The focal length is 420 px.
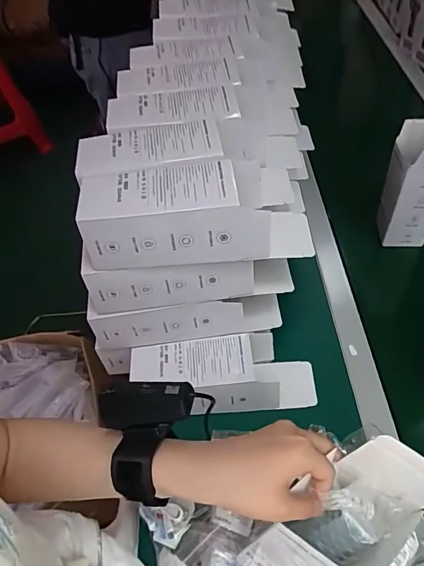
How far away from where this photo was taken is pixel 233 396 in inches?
21.41

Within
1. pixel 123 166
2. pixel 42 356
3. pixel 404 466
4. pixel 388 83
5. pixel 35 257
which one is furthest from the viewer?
pixel 35 257

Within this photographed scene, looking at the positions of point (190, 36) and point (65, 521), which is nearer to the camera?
point (65, 521)

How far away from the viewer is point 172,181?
1.448ft

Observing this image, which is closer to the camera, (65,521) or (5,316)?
(65,521)

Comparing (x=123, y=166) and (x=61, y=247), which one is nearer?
(x=123, y=166)

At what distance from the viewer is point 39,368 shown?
106.0 centimetres

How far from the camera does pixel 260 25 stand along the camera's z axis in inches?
26.27

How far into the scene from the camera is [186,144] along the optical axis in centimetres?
48.4

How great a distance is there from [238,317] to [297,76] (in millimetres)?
423

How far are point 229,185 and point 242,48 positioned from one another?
0.308 meters

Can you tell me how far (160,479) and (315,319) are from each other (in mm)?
454

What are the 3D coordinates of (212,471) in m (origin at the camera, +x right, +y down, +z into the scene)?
(0.000, 0.137, 0.297)

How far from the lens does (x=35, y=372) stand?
1.045 metres

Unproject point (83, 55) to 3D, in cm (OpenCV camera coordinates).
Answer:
(-35.7, -63.1, 123.3)

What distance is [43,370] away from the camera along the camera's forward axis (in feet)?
3.433

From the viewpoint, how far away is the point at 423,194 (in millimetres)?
638

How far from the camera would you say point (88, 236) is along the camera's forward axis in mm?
435

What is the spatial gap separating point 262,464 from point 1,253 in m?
2.040

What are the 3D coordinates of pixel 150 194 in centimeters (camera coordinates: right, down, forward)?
(-6.1, -8.8, 43.4)

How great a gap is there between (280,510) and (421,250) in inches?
33.86

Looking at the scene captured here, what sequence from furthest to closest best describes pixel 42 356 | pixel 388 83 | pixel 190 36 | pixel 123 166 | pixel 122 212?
pixel 388 83 → pixel 42 356 → pixel 190 36 → pixel 123 166 → pixel 122 212

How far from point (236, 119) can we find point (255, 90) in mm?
70
